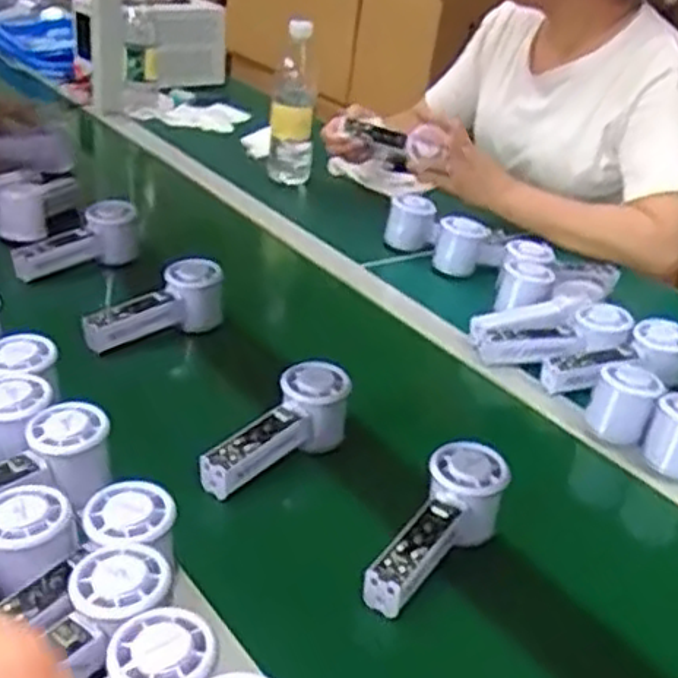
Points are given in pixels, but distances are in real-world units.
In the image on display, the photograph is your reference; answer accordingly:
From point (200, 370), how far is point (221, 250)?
24.4cm

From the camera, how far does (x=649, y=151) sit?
4.187ft

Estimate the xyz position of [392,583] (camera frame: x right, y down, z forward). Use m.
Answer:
(0.035, 0.160, 0.580)

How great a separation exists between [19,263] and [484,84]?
2.800 ft

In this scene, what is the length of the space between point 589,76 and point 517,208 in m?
0.221

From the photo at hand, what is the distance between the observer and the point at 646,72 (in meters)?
1.260

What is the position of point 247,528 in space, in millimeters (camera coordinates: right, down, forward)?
(-77, 160, 749)

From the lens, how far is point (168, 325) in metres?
0.896

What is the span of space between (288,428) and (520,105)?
2.848 ft

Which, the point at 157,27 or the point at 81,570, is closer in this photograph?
the point at 81,570

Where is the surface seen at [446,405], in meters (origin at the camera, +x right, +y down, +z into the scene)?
(0.112, 0.070, 0.933)

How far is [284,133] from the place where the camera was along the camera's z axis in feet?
4.371

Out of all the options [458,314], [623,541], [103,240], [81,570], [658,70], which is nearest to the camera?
[81,570]

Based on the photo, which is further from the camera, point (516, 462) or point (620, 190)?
point (620, 190)

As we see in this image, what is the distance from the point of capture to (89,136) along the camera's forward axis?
64.64 inches

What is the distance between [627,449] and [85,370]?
0.509 m

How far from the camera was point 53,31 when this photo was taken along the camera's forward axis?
198.9 cm

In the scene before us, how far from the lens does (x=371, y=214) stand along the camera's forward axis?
1.471 metres

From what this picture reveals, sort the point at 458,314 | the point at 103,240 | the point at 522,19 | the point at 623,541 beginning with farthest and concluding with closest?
the point at 522,19 → the point at 458,314 → the point at 103,240 → the point at 623,541

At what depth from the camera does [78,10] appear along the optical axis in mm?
1674

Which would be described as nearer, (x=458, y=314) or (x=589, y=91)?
(x=458, y=314)

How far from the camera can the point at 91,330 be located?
83.7 cm

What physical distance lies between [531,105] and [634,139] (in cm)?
18.1
